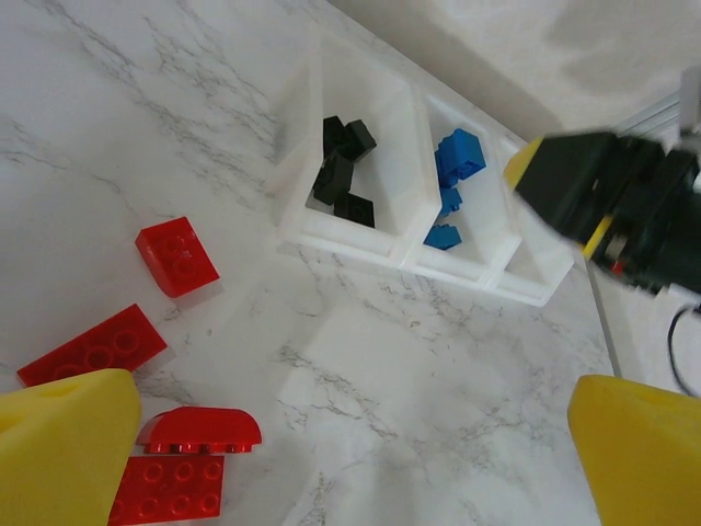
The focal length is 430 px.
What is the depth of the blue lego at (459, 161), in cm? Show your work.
Real span ≈ 4.8 cm
Edges: (445, 138), (468, 177)
Span in the image = √((468 - 445)² + (177 - 138)²) = 45 px
Depth = focal length × real span / span in the image = 430 × 4.8 / 45 = 45.9 cm
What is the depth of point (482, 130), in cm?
47.7
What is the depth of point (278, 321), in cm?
32.6
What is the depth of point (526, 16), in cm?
56.5
